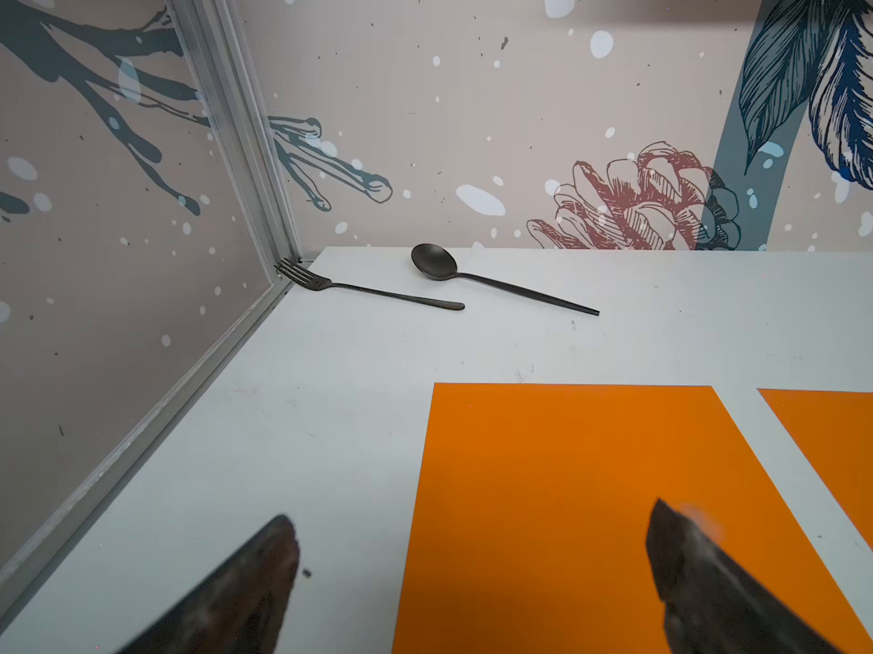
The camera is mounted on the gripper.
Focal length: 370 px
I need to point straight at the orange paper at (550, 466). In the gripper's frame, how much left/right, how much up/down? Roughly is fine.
right: 5 centimeters; down: 9 centimeters
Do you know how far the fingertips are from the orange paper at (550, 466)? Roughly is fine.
15 centimeters
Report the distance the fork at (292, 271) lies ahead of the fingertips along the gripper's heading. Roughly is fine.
32 centimeters
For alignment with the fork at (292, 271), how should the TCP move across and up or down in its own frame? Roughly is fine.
left: 20 centimeters; down: 5 centimeters
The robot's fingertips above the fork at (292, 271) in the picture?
no
